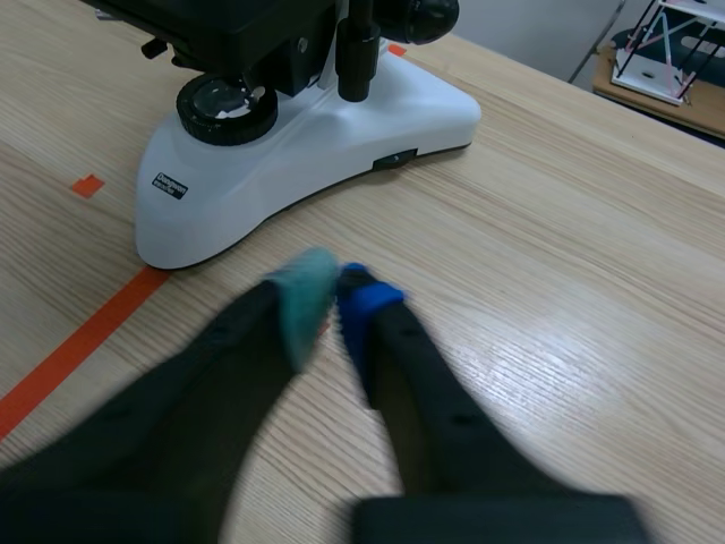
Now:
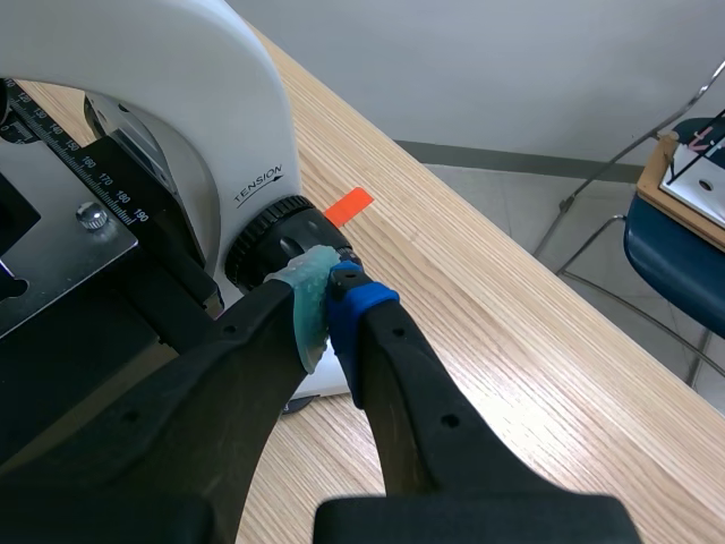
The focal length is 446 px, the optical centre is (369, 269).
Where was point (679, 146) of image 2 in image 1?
[617, 51]
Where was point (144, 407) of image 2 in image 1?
on the gripper
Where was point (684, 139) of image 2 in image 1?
[621, 45]
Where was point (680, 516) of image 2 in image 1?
[703, 202]
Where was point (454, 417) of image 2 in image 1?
on the gripper
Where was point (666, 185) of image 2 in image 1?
[616, 78]
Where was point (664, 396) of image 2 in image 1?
[667, 138]
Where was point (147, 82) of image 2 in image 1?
out of view
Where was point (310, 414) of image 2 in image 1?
[413, 173]
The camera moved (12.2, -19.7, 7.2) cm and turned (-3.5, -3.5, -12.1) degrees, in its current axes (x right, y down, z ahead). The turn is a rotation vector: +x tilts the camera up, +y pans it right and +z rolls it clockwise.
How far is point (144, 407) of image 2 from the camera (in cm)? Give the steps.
Match in image 1: it moves with the camera, so can't triangulate
Depth ≈ 6.7 cm
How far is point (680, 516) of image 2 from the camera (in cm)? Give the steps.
Match in image 1: (703, 202)
Lens distortion: small
With the camera's turn undone = (703, 202) rotated by (3.5, 3.5, 12.1) degrees = (760, 249)
Disparity in y = 249 - 516 = -267 px
Pixels from centre = 249 - 269 = -20 px
Depth = (focal length · move down - pixels from centre · move ahead) / disparity = (446 · (-19.7) - (-20) · 7.2) / (-267) = (-8786.2 - (-144)) / (-267) = -8642.2 / (-267) = 32.4 cm
